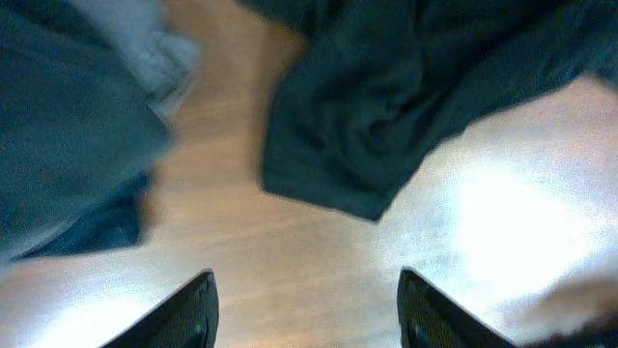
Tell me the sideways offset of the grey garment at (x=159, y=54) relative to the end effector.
0.123 m left.
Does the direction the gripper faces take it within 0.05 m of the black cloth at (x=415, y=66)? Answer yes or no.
No.
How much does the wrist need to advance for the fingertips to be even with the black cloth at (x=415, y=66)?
Approx. 0.219 m.
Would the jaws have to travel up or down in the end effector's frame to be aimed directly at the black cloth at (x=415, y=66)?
Up.
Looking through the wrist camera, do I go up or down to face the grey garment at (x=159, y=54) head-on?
Up.
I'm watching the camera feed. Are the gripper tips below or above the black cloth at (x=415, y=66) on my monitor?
Below.
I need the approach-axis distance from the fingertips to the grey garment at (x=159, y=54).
Approx. 0.202 m.
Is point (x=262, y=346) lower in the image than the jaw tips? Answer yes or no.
Yes.
